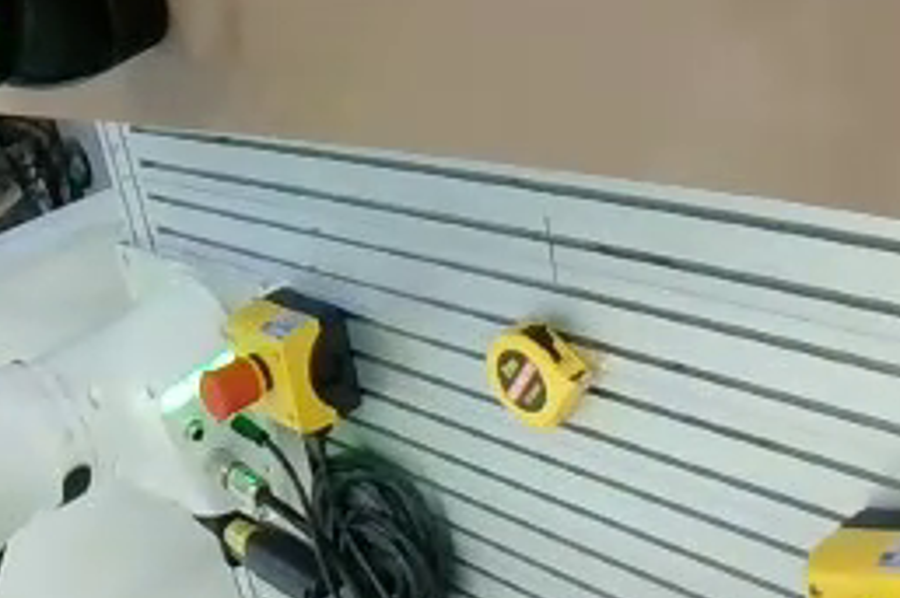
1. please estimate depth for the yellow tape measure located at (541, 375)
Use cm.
The depth is 71.0 cm.
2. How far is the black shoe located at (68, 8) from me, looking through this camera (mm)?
Approximately 594 mm.
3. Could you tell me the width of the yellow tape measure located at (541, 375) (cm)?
I'd put it at 6.0 cm.
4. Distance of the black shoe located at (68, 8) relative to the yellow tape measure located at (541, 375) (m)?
Approximately 0.328 m.
